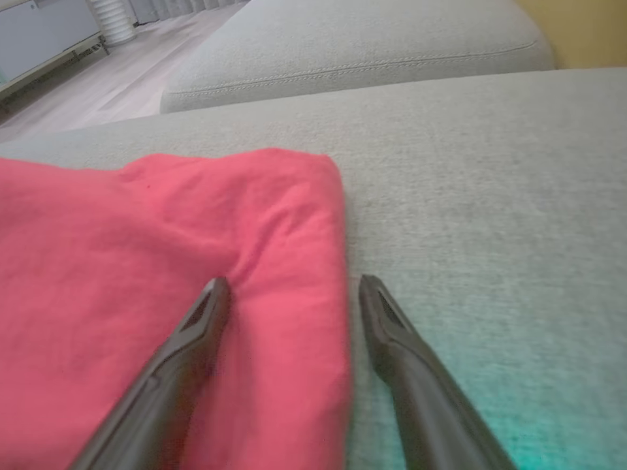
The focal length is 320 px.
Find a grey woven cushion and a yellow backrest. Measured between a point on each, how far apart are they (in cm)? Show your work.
Grey woven cushion: at (292, 47), depth ~ 43.2 cm
Yellow backrest: at (606, 33), depth ~ 31.9 cm
Gap across the image ~ 33.5 cm
Depth gap = 43.2 - 31.9 = 11.3 cm
Total distance = sqrt(gap across the image**2 + depth gap**2) = sqrt(33.5**2 + 11.3**2) = 35.4 cm
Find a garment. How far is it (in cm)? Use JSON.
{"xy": [57, 260], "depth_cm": 10.4}
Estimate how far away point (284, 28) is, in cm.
46.6
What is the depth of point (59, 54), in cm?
214.5
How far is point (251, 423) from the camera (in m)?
0.078
